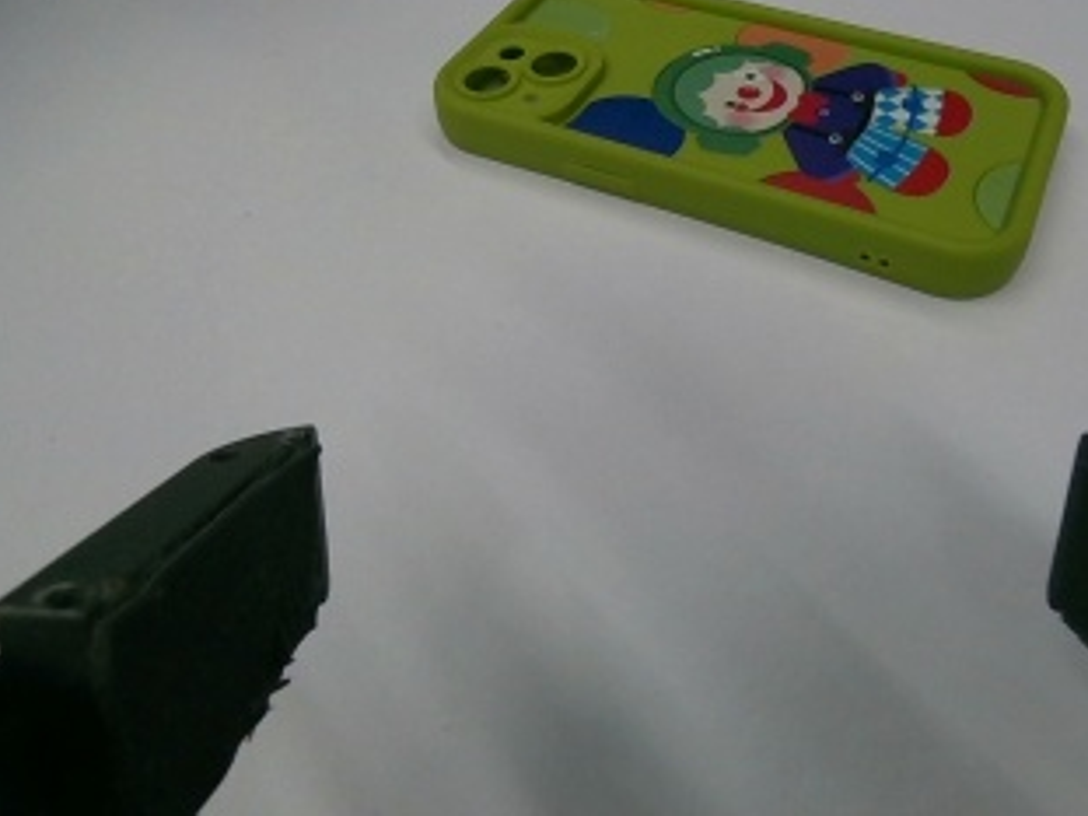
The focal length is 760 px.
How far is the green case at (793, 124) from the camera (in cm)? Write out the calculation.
True span ≈ 14.9 cm
Endpoints: (480, 33), (1040, 197)
Span in the image = √((1040 − 480)² + (197 − 33)²) = 584 px
Distance = focal length × true span / span in the image = 760 × 14.9 / 584 = 19.4 cm
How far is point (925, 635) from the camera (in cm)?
12.4
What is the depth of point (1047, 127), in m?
0.176
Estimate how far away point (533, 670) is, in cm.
12.6
